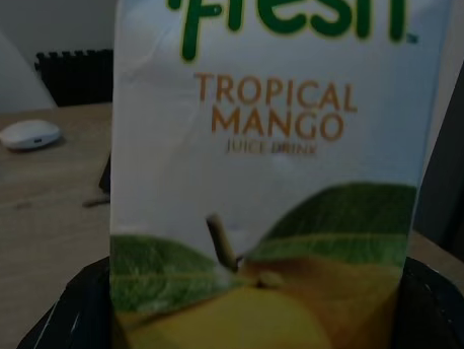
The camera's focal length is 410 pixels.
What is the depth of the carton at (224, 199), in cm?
7.8
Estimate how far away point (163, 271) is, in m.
0.080
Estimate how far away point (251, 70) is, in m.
0.073
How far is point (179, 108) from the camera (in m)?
0.075
